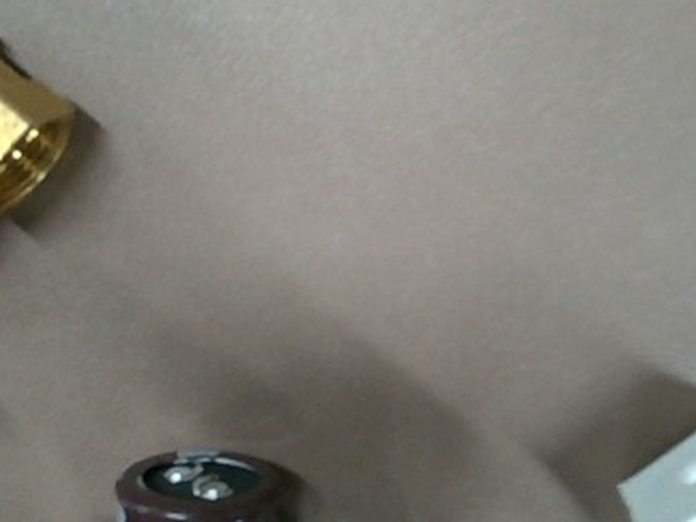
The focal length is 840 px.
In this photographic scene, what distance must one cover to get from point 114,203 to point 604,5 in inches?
3.73

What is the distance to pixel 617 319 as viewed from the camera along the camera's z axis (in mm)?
152

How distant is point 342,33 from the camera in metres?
0.150

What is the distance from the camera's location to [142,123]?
0.511 feet

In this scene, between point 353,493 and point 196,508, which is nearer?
point 196,508

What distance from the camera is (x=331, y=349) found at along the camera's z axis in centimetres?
15.8

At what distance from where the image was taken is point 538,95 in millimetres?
149

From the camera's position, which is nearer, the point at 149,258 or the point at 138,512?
the point at 138,512

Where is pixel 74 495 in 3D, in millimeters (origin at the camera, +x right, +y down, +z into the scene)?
(-57, 49, 167)

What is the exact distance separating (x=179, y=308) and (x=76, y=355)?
2.4cm

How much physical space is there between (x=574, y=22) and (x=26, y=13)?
0.328 feet

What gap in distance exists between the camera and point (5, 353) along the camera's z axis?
0.539ft

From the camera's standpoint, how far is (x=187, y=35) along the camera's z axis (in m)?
0.153

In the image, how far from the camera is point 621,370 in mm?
153

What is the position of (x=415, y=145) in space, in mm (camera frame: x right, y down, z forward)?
(12, -21, 152)

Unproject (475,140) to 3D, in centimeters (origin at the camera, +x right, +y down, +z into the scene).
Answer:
(2.2, -2.1, 15.0)

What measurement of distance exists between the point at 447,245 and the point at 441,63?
0.032 metres

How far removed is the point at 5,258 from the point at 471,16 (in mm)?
100

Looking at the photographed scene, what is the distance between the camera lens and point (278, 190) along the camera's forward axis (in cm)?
15.5

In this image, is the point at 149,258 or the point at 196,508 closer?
the point at 196,508

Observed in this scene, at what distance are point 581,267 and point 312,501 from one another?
2.67 inches
